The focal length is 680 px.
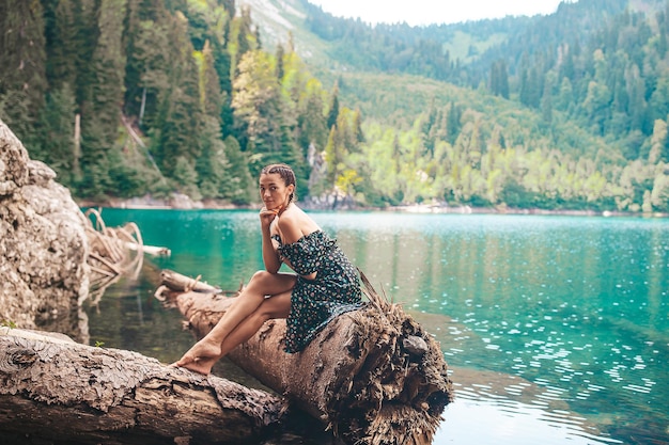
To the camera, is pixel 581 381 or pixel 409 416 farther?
pixel 581 381

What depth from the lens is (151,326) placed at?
39.5ft

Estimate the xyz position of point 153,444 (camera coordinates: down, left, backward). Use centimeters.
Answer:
(192, 156, -590)

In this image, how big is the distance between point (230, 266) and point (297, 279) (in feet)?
61.3

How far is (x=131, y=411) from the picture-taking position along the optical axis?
5711mm

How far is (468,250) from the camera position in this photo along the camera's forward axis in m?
40.2

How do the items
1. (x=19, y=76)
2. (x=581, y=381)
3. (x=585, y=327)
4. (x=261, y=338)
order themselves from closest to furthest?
(x=261, y=338) < (x=581, y=381) < (x=585, y=327) < (x=19, y=76)

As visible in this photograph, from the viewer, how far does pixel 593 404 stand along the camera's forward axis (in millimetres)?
9078

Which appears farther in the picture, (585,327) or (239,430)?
(585,327)

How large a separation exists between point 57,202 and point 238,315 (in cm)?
741

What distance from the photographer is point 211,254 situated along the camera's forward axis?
2936cm

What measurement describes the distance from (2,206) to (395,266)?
2036 centimetres

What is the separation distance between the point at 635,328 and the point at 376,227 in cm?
4953

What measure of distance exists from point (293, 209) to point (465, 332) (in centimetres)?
863

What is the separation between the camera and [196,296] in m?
12.3

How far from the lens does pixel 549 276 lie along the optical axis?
2764 centimetres

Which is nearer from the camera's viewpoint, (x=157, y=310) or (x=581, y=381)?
(x=581, y=381)

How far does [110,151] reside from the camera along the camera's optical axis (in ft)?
235

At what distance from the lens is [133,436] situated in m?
5.78

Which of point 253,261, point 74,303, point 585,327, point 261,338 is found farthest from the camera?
point 253,261

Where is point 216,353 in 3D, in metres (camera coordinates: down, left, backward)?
(1.25, 1.12, -6.50)

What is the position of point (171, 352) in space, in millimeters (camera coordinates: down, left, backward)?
(1913, 2391, -10023)

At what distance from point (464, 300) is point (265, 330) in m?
12.5
